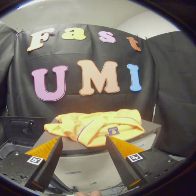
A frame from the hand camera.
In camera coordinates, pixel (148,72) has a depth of 857 millimetres.
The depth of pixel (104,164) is 171 millimetres.
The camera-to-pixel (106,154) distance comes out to 169 millimetres.
